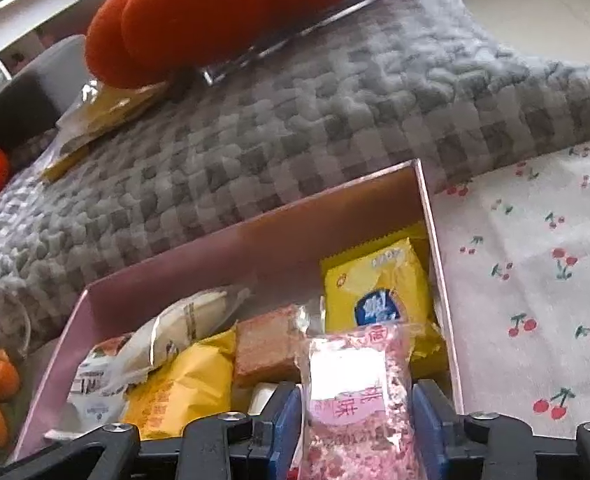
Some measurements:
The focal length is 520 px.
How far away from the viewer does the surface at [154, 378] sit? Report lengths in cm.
Its depth is about 24.3 cm.

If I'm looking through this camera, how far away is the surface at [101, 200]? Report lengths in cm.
41.0 cm.

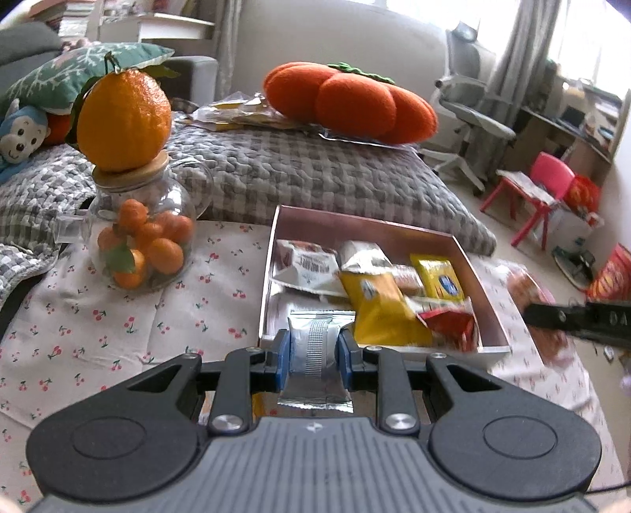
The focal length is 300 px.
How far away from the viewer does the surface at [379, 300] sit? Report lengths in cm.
Its depth is about 25.6 cm.

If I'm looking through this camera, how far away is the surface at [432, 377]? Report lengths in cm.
8.4 cm.

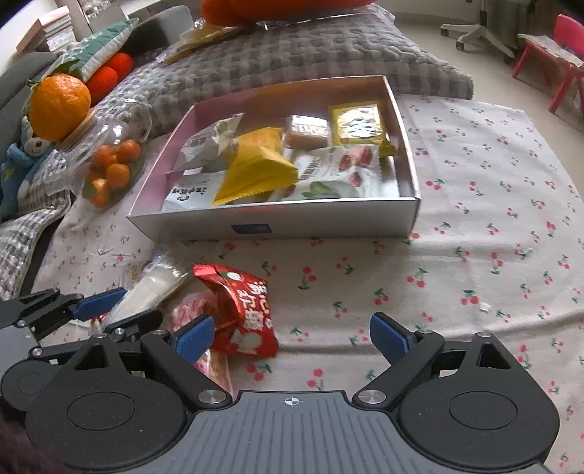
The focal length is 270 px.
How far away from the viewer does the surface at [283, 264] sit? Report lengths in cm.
Its depth is about 21.1 cm.

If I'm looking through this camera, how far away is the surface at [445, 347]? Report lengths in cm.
7.9 cm.

